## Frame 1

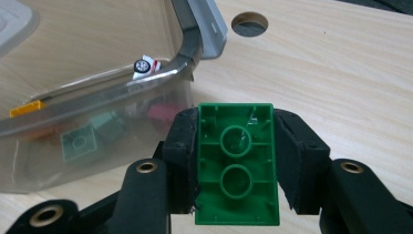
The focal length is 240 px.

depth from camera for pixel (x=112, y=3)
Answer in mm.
242

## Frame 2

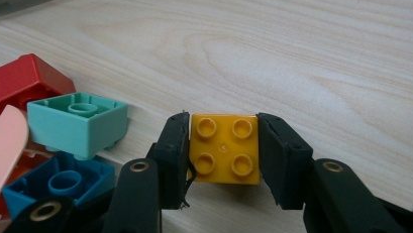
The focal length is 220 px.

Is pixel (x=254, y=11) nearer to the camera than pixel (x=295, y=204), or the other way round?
pixel (x=295, y=204)

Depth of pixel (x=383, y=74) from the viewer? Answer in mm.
126

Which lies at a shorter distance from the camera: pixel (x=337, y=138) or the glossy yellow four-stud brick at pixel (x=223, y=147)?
glossy yellow four-stud brick at pixel (x=223, y=147)

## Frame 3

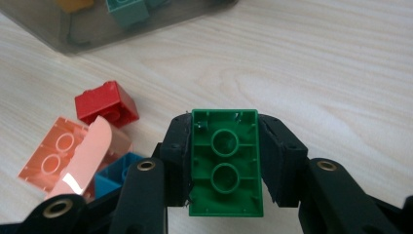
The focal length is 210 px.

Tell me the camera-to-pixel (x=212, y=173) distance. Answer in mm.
85

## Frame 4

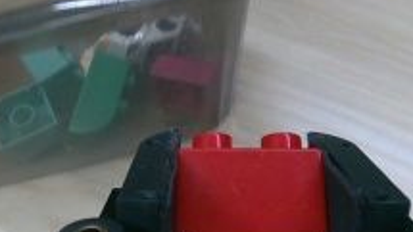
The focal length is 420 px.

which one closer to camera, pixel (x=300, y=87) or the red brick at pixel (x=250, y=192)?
red brick at pixel (x=250, y=192)

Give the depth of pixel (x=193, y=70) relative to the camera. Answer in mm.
174

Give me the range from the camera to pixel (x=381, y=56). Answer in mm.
257

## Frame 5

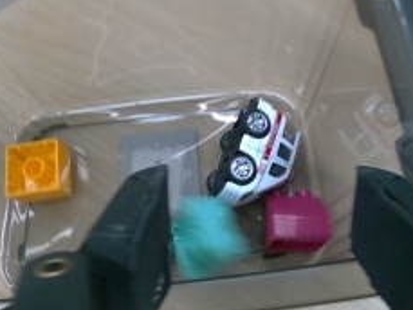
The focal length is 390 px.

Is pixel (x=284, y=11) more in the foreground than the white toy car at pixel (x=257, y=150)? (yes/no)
No.

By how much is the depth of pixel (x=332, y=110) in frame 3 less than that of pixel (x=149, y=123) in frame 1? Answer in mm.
29

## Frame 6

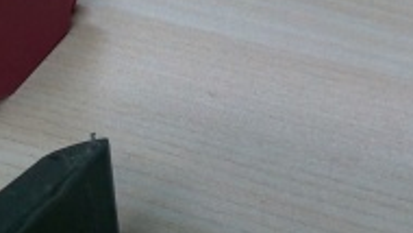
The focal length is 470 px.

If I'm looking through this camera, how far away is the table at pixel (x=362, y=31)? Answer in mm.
122

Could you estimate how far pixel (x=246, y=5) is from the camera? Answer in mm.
131

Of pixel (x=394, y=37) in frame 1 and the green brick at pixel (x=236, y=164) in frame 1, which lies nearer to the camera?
green brick at pixel (x=236, y=164) in frame 1

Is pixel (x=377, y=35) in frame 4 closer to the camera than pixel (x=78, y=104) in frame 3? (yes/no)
No.

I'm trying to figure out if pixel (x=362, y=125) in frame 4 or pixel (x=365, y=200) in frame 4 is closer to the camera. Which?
pixel (x=365, y=200) in frame 4

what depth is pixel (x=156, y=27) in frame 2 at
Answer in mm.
147

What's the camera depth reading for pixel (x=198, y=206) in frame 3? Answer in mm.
85

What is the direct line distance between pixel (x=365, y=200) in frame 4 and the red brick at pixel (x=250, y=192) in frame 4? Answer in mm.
23

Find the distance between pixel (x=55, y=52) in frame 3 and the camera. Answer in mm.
214

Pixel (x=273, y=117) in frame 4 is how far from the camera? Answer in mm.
242

